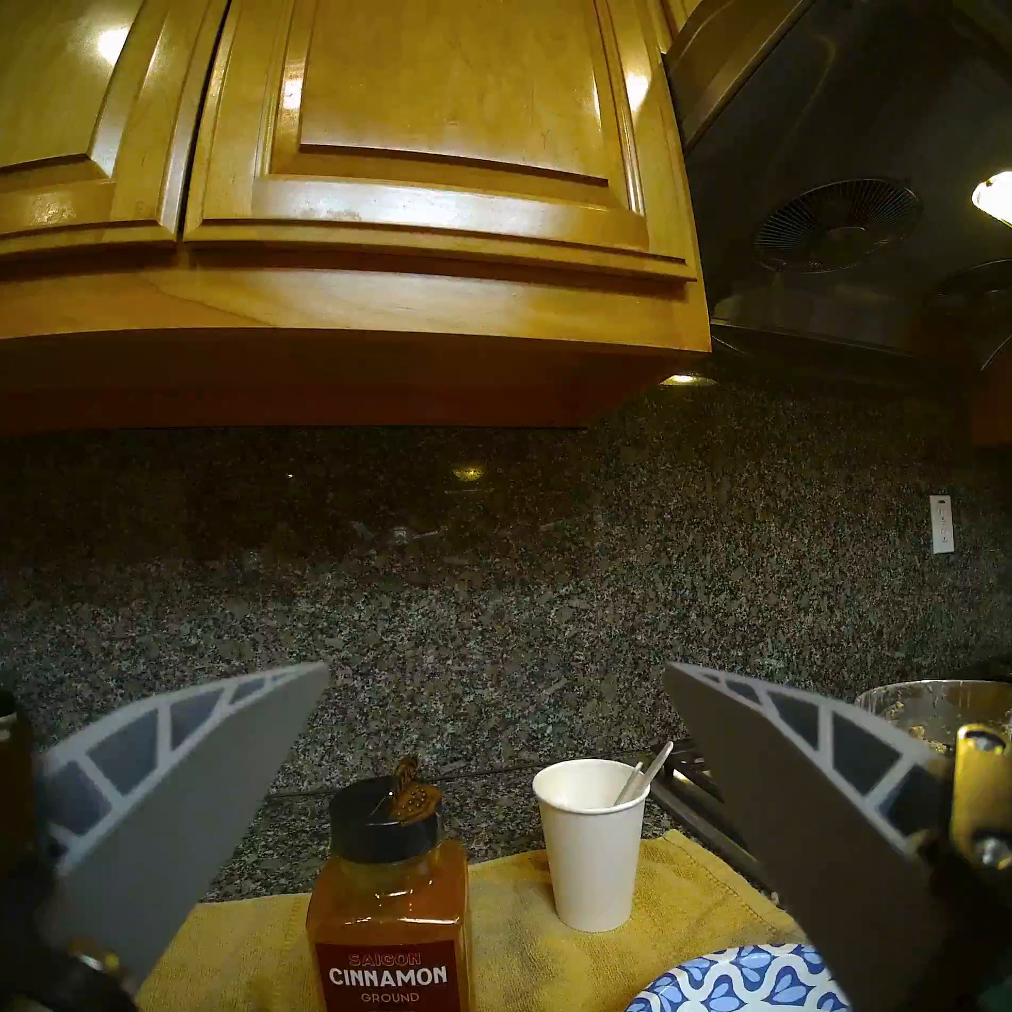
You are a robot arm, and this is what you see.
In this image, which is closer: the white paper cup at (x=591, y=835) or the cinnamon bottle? The cinnamon bottle.
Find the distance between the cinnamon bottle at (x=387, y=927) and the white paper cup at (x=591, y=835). ~17.7 centimeters.
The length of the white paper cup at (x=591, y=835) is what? ~12.6 centimeters.
